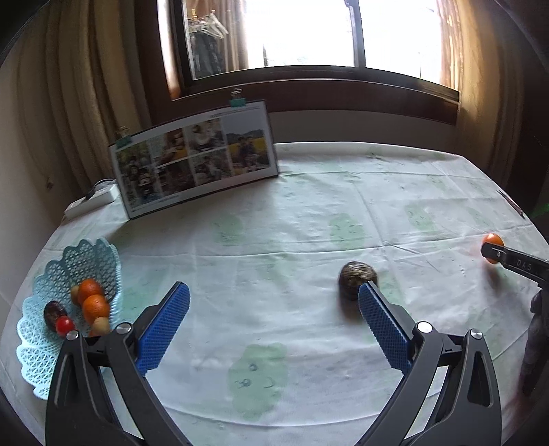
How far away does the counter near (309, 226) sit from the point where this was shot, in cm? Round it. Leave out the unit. 26
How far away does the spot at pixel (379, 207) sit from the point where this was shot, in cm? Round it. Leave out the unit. 28
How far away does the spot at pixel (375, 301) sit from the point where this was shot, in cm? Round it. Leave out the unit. 9
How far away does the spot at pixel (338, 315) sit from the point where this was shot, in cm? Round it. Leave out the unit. 17
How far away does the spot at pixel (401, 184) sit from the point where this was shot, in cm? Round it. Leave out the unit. 33
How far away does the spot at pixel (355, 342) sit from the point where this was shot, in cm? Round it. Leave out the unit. 15
